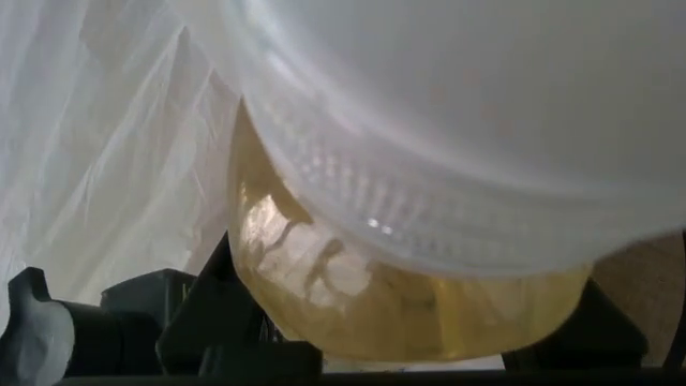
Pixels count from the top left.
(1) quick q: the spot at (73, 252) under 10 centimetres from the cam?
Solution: no
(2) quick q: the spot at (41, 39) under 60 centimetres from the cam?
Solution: yes
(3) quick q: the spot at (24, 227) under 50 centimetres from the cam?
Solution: yes
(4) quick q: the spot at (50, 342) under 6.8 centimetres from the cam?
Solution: no
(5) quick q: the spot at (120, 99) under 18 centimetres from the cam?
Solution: no
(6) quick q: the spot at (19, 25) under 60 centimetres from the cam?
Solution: yes
